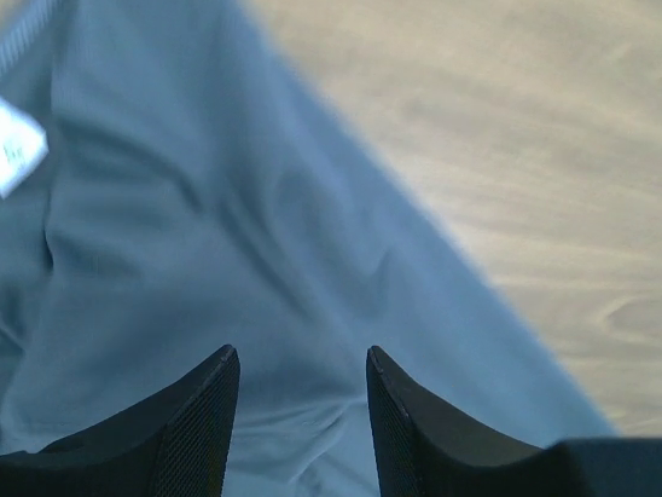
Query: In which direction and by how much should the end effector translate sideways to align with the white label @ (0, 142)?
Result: left: 11 centimetres
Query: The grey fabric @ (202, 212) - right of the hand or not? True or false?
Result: false
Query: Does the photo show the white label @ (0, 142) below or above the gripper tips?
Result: above
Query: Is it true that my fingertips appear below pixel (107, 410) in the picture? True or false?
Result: false
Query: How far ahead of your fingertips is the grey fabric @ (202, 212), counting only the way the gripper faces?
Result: 8 centimetres
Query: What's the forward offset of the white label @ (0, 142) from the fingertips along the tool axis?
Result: 7 centimetres
